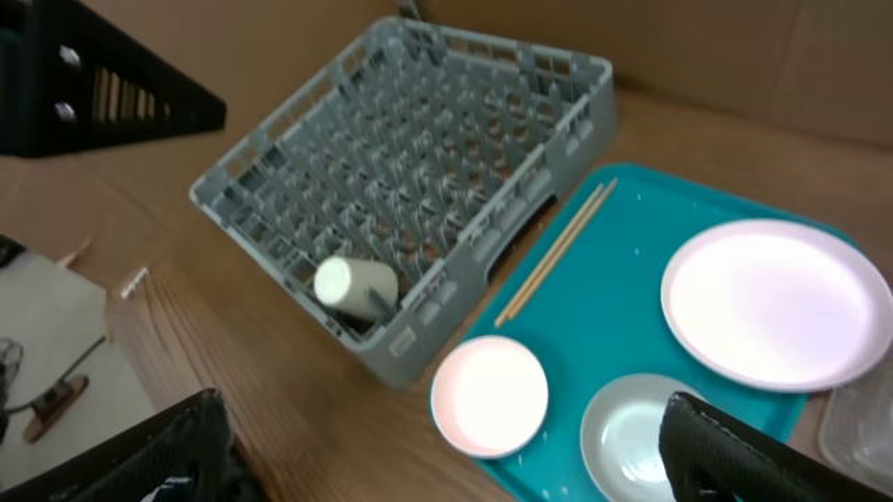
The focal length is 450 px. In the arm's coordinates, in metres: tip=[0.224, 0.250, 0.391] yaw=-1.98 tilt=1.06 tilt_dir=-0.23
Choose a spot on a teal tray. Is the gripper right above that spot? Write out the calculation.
Teal tray: pixel (590, 325)
Spot straight below the gripper: below the image
Offset right in the image ≈ 0.047 m
Offset up in the image ≈ 0.191 m
Image right, in the arm's axes = (cos(yaw), sin(yaw)) = (cos(-1.98), sin(-1.98)) = (-0.398, -0.917)
Image up, in the arm's axes = (-sin(yaw), cos(yaw)) = (0.917, -0.398)
Move = offset right · image right + offset up · image up = 0.047 · (-0.398, -0.917) + 0.191 · (0.917, -0.398) = (0.156, -0.119) m
Goal = tip + move = (0.224, 0.250) + (0.156, -0.119) = (0.380, 0.131) m
Length of the move = √(0.156² + (-0.119)²) = 0.196 m
Lined up (within 0.02 m)? 0.196 ≥ 0.02, so no
